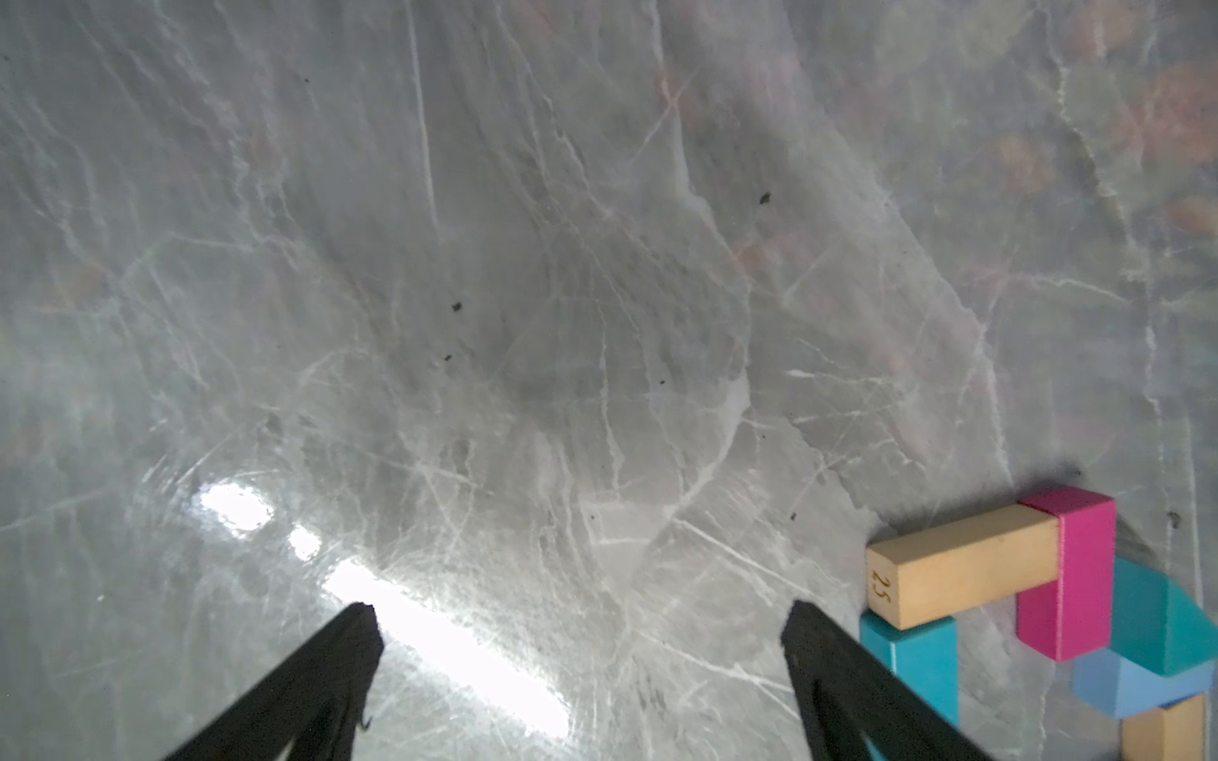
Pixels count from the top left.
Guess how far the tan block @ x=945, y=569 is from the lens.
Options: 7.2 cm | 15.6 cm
15.6 cm
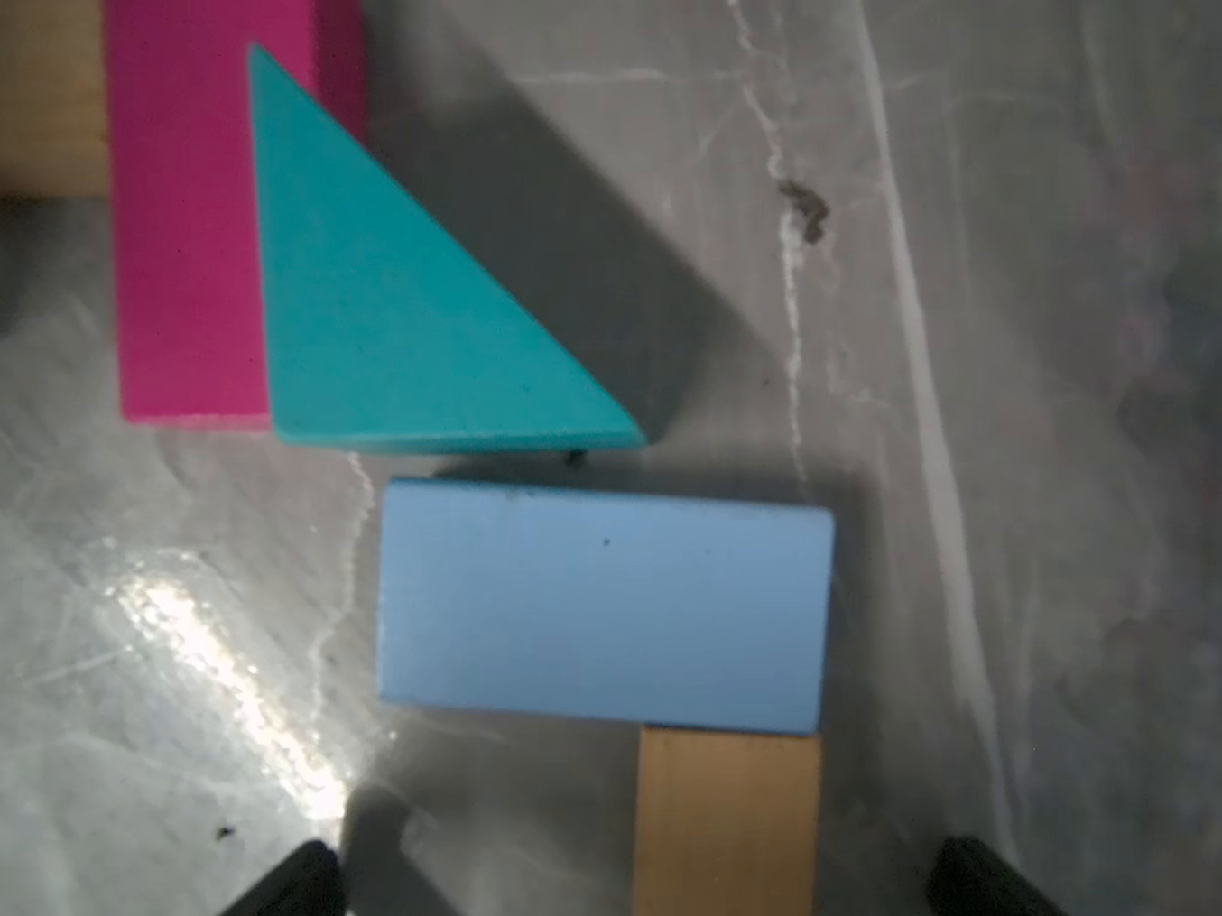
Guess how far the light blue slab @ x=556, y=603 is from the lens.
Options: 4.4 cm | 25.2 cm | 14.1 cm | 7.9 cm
7.9 cm
